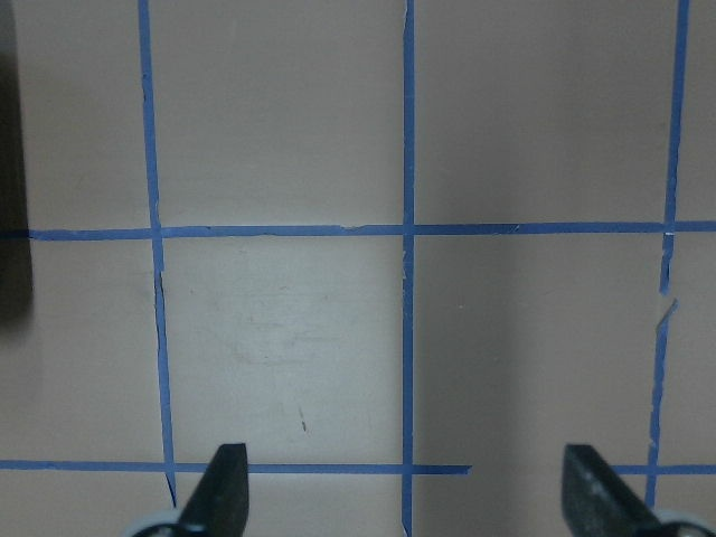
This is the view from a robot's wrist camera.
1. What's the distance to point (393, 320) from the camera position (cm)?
I'd estimate 49.9 centimetres.
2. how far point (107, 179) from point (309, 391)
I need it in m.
Straight line: 0.279 metres.
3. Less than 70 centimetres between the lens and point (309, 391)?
yes
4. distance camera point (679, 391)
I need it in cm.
The camera is 49.9 centimetres from point (679, 391).
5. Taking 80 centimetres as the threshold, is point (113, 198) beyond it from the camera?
no
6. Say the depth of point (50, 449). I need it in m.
Approximately 0.527 metres.
